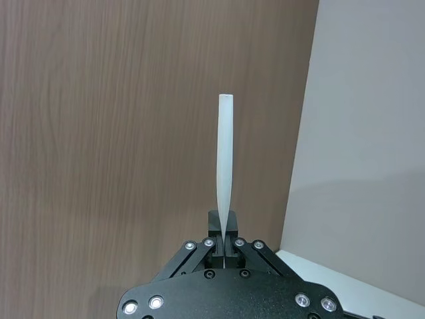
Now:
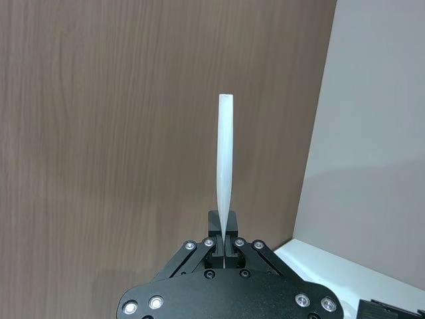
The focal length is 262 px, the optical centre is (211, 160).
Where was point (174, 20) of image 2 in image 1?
[155, 52]
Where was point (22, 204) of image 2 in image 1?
[12, 224]
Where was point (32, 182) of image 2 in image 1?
[21, 204]
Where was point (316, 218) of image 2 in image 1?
[302, 229]
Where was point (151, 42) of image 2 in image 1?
[133, 73]
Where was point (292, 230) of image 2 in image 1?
[279, 241]
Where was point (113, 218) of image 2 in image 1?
[99, 235]
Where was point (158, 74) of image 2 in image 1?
[140, 101]
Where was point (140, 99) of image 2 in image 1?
[123, 124]
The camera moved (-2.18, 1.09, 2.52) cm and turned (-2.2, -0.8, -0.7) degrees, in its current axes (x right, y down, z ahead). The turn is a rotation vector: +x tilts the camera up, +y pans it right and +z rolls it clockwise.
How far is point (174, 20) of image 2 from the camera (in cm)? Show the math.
Match in image 1: (155, 52)
Lens distortion: small
Without the rotation = (155, 52) rotated by (2.2, 0.8, 0.7) degrees = (159, 40)
Shift in y = 40 - 20 = 20 px
Pixels from centre = 40 - 160 = -120 px
Depth = (focal length · move down - pixels from centre · move ahead) / shift = (262 · 1.09 - (-120) · 2.52) / 20 = (285.58 - (-302.4)) / 20 = 587.98 / 20 = 29.4 cm
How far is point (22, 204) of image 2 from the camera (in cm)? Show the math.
Match in image 1: (12, 224)
Lens distortion: small
Without the rotation = (12, 224) rotated by (2.2, 0.8, 0.7) degrees = (19, 210)
Shift in y = 210 - 204 = 6 px, too small to triangulate
Estimated depth ≈ 22.4 cm
